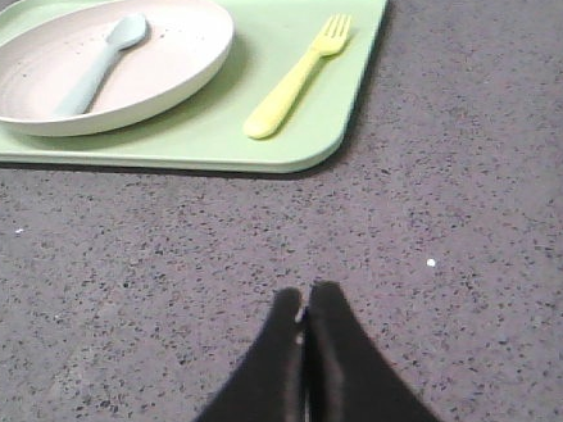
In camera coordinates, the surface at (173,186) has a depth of 38 cm.
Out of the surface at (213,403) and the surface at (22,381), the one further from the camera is the surface at (22,381).
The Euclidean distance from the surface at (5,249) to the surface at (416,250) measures 22 cm.
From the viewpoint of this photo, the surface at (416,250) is 31 cm away.
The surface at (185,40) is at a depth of 52 cm.
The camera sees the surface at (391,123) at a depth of 39 cm.
